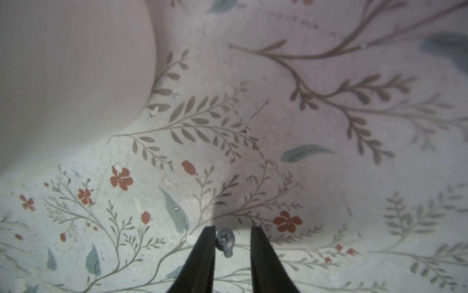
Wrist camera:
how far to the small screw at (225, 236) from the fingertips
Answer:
About 7 mm.
